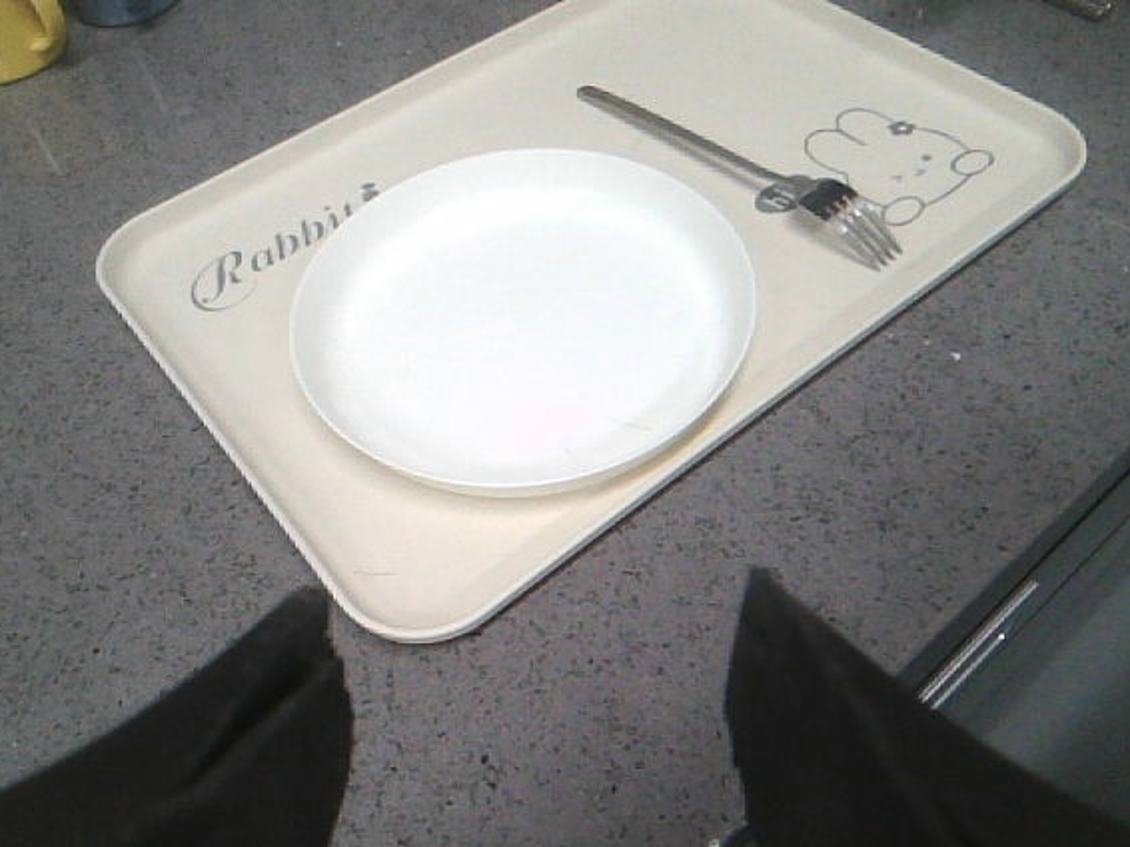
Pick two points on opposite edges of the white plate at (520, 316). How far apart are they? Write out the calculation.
Real span ≈ 18.1 cm
Opposite edges: (290, 322), (753, 322)
Apparent span = 753 − 290 = 463 px
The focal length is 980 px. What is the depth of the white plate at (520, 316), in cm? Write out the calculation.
Depth = focal length × real span ÷ apparent span = 980 × 18.1 ÷ 463 = 38.3 cm
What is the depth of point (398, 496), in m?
0.355
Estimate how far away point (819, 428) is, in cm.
36.1
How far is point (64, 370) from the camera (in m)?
0.412
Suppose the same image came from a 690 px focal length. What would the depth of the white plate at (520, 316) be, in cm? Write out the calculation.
Depth = focal length × real span ÷ apparent span = 690 × 18.1 ÷ 463 = 27.0 cm
